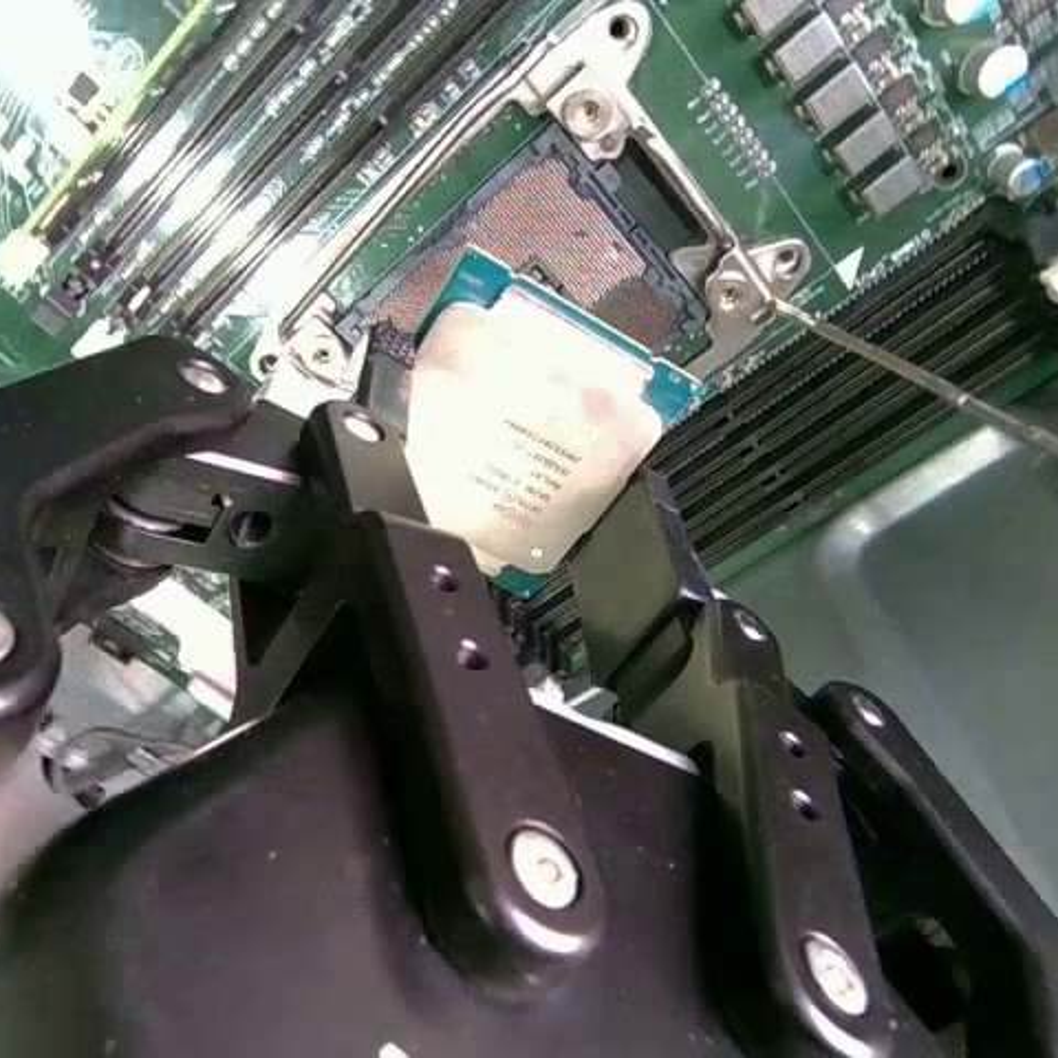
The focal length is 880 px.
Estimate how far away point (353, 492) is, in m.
0.098
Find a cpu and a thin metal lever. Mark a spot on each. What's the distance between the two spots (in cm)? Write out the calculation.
Cpu: at (538, 441), depth ≈ 14.6 cm
Thin metal lever: at (935, 384), depth ≈ 13.7 cm
Difference across the image ≈ 6.2 cm
Depth difference = 14.6 − 13.7 = 0.9 cm
Straight-line distance = √(difference across the image² + depth difference²) = √(6.2² + 0.9²) = 6.3 cm
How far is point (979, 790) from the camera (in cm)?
15.2
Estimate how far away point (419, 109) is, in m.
0.159
